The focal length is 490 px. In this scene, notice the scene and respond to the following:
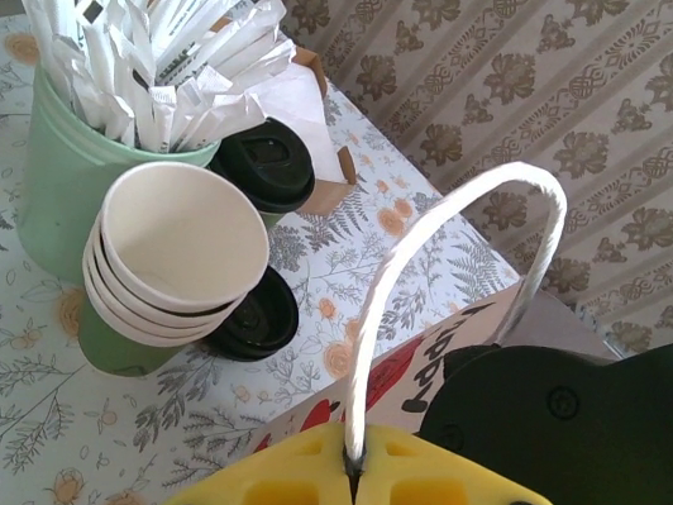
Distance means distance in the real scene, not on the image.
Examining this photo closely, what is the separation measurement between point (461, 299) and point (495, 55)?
1.072 ft

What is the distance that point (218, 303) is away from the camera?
0.826ft

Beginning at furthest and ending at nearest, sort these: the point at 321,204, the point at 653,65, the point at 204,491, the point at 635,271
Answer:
the point at 635,271 > the point at 653,65 > the point at 321,204 > the point at 204,491

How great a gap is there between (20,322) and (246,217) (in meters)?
0.183

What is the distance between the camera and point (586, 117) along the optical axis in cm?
63.8

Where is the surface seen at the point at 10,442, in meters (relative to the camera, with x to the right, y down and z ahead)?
(-0.200, 0.117, 0.299)

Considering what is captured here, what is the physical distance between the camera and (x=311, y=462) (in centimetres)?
7.5

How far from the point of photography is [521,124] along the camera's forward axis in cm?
68.1

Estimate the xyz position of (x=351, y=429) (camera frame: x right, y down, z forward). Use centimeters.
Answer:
(0.2, 2.8, 7.8)

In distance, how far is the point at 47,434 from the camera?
310 mm

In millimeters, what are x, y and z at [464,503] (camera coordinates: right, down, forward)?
(18, 34, 66)

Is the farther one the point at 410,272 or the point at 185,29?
the point at 410,272

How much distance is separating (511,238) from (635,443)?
2.394ft

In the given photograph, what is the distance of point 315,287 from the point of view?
0.497 m

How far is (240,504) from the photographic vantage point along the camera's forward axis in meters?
0.066

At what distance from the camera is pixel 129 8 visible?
0.206 meters

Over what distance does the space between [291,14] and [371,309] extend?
795 mm

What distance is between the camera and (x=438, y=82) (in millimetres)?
710

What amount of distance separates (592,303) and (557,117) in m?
0.301

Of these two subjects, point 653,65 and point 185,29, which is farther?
point 653,65

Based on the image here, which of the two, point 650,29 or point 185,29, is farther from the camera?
point 650,29

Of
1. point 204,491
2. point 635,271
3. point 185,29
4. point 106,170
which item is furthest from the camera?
point 635,271

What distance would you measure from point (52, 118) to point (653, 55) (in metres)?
0.626
